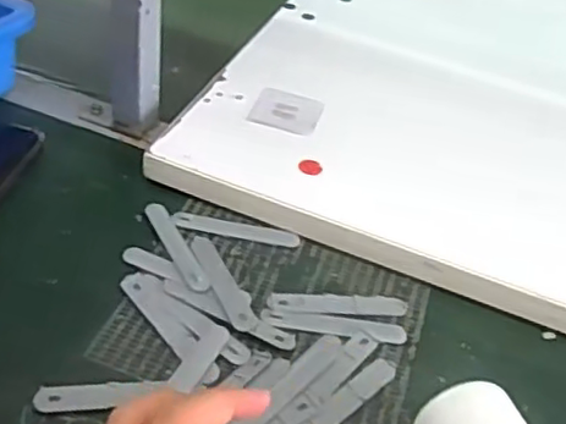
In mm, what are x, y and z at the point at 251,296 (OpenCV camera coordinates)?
(-22, 54, 517)

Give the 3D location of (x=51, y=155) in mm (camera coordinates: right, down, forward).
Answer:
(-186, -47, 594)

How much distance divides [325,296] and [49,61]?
45.9cm

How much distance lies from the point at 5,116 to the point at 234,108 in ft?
0.694

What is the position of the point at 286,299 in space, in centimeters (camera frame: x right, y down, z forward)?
(0.2, 5.7, 51.6)

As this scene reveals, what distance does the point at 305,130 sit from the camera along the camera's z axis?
62.4cm

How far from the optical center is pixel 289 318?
0.502 metres

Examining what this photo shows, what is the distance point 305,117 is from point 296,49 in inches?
5.68

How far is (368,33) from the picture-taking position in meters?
0.808

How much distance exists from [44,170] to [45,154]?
1.9cm

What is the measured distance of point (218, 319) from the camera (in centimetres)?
49.2

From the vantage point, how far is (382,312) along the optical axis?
52.2 cm

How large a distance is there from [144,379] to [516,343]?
0.248 metres

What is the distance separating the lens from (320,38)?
2.534 feet

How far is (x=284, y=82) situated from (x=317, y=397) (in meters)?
0.348

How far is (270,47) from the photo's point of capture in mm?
728

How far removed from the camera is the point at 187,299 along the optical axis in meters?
0.501

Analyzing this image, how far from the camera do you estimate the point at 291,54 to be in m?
0.745
